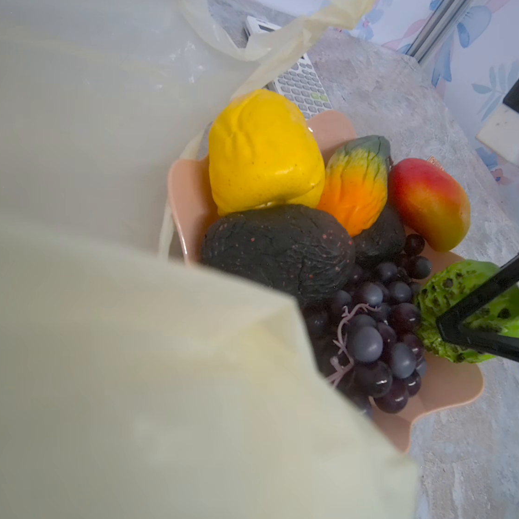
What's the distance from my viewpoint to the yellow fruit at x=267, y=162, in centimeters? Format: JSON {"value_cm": 16}
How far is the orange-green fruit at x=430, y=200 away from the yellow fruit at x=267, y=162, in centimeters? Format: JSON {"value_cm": 15}
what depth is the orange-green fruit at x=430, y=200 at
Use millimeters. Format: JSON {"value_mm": 252}
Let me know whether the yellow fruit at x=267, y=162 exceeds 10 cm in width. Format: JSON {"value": false}
